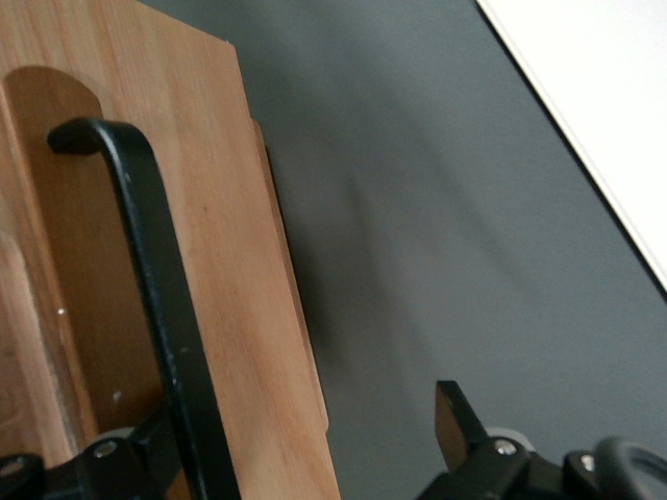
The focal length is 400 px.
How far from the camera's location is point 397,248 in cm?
36.9

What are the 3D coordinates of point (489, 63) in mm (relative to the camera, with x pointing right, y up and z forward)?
(118, 146, 311)

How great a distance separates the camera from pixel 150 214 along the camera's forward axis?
0.351 ft

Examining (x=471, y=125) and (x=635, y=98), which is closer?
(x=635, y=98)

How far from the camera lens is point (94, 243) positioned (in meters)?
0.129

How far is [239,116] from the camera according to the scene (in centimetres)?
20.7

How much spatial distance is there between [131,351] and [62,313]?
0.083ft

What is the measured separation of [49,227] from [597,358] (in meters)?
0.355

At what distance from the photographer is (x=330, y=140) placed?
38.3 centimetres

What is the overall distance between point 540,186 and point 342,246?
18.1 cm

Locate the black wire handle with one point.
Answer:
(156,302)

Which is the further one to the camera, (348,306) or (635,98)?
(348,306)

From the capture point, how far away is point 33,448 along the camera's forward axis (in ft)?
0.367

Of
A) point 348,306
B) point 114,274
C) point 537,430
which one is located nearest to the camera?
point 114,274

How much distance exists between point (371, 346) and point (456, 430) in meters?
0.290

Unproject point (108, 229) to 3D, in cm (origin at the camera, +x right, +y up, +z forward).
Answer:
(-7.7, 0.7, 13.4)

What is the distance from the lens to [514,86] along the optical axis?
30.5 cm

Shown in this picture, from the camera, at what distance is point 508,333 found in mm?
335
